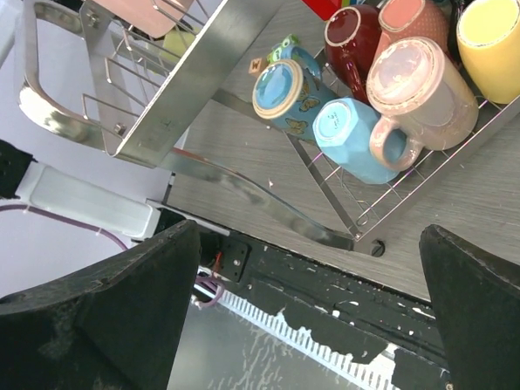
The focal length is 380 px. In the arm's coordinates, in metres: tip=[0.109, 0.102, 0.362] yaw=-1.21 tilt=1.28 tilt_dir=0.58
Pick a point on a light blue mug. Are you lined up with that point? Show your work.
Light blue mug: at (291, 95)
Spot straight below the gripper: (504, 283)
Gap right in the picture ≈ -0.175 m
Gap up in the picture ≈ 0.225 m
Picture right, in the arm's axes = (cos(yaw), sin(yaw)) = (cos(-1.21), sin(-1.21)) = (0.353, -0.936)
Picture up, in the arm's axes = (-sin(yaw), cos(yaw)) = (0.936, 0.353)
Move = gap right * picture right + gap up * picture up = -0.175 * (0.353, -0.936) + 0.225 * (0.936, 0.353) = (0.149, 0.243) m
Target = tip + move = (0.109, 0.102) + (0.149, 0.243) = (0.258, 0.345) m
Length of the move = sqrt(0.149^2 + 0.243^2) = 0.285 m
Lined up (within 0.02 m)? 0.285 >= 0.02, so no
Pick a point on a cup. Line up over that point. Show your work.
Cup: at (507, 44)
Spot straight below the gripper: (504, 283)
Gap right in the picture ≈ 0.062 m
Gap up in the picture ≈ 0.197 m
Picture right, in the arm's axes = (cos(yaw), sin(yaw)) = (cos(-1.21), sin(-1.21)) = (0.353, -0.936)
Picture up, in the arm's axes = (-sin(yaw), cos(yaw)) = (0.936, 0.353)
Move = gap right * picture right + gap up * picture up = 0.062 * (0.353, -0.936) + 0.197 * (0.936, 0.353) = (0.206, 0.012) m
Target = tip + move = (0.109, 0.102) + (0.206, 0.012) = (0.315, 0.114) m
Length of the move = sqrt(0.206^2 + 0.012^2) = 0.206 m
Lined up already (within 0.02 m)? 0.206 >= 0.02, so no
